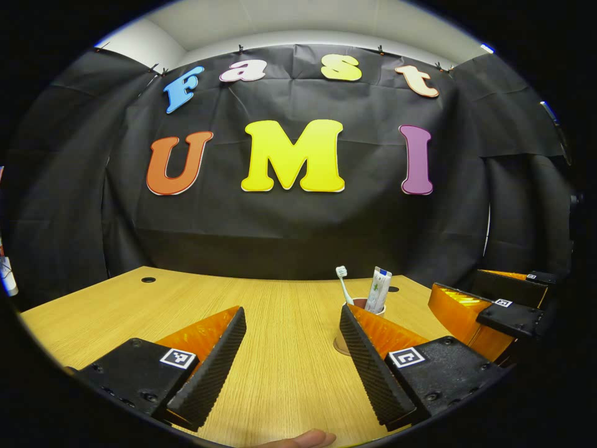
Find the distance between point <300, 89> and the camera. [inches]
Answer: Around 26.2 inches.
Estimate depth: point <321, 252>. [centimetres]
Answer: Point <321, 252> sits about 67.4 centimetres away.
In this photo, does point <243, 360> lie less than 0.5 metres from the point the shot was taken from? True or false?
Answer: true
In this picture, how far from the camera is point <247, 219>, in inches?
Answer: Roughly 25.5 inches from the viewpoint.
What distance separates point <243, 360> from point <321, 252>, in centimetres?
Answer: About 48.4 centimetres apart.
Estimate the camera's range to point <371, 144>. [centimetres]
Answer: Estimated at 64.8 centimetres.
